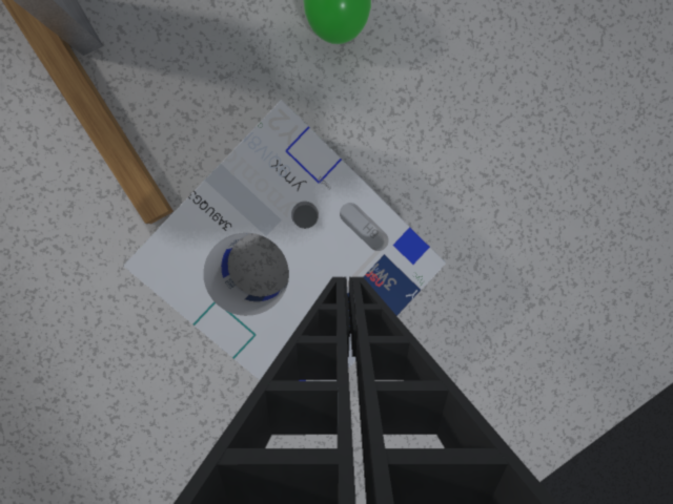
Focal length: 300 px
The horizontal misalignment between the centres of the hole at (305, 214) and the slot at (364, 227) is 3.2 cm.
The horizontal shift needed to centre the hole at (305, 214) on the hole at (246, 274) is 4.3 cm.
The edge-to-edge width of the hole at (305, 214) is 1.4 cm.
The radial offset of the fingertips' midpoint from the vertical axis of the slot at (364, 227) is 2.9 cm.
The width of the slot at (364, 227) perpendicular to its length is 1.1 cm.
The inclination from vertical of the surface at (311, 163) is 90°.
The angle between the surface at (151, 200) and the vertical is 90°.
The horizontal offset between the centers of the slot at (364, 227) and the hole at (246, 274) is 6.6 cm.
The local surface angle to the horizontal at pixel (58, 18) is 90°.
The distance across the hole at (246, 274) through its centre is 4.3 cm.
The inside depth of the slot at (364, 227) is 1.1 cm.
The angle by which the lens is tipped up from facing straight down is 7°.
